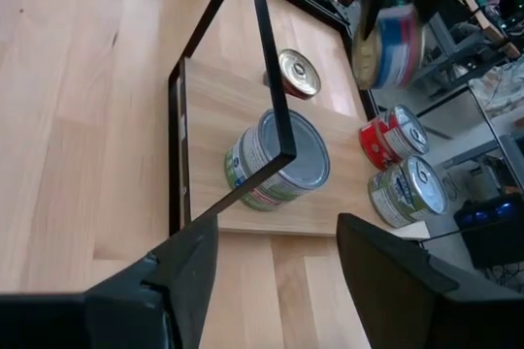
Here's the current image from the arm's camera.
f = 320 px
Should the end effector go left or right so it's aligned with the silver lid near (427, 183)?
right
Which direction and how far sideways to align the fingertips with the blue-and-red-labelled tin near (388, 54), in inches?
right 4.9
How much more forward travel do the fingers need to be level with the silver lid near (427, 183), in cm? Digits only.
29.5
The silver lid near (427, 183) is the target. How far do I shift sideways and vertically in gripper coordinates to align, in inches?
right 8.9; down 4.2
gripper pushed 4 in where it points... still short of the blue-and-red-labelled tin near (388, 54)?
Yep
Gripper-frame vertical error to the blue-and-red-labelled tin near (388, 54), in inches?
up 2.2
